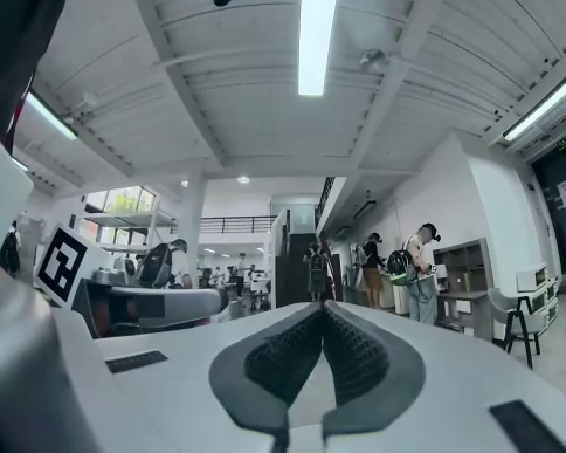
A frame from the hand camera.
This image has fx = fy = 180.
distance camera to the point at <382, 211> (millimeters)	3986
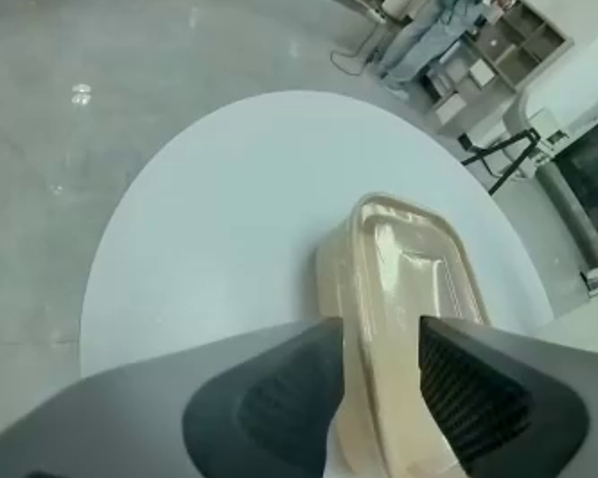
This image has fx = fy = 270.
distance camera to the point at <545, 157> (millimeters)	1951
